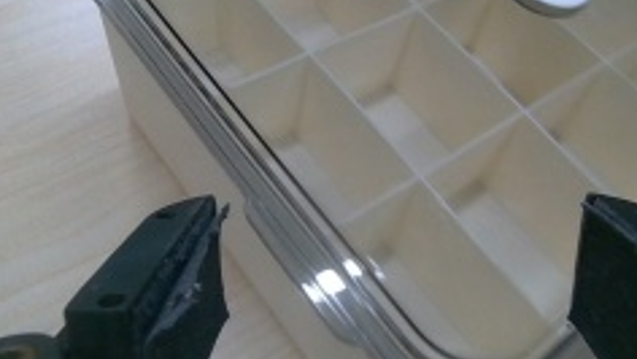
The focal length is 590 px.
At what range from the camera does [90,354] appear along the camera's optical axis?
68 mm

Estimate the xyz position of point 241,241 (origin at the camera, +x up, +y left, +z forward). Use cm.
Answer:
(-2.1, 2.5, 19.7)

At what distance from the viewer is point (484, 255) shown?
186mm

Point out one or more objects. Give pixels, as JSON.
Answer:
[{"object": "lid", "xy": [473, 49]}]

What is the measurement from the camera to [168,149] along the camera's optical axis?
0.222 m

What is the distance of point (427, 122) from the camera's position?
269mm

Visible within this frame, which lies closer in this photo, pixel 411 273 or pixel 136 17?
pixel 136 17

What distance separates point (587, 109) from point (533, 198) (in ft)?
0.192

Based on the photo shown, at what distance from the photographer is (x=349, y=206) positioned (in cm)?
23.9

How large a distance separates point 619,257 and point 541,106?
158 millimetres

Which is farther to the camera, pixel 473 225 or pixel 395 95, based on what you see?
pixel 395 95

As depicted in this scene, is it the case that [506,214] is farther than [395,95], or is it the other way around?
[395,95]

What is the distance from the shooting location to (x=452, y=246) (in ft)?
0.650

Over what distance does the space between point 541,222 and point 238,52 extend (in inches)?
5.80

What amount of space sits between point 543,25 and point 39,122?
22.1 centimetres

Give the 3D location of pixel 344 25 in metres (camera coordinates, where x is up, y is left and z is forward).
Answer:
(0.074, -0.013, 0.285)

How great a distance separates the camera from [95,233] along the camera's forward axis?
0.720 feet

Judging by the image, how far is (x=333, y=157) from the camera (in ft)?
0.772
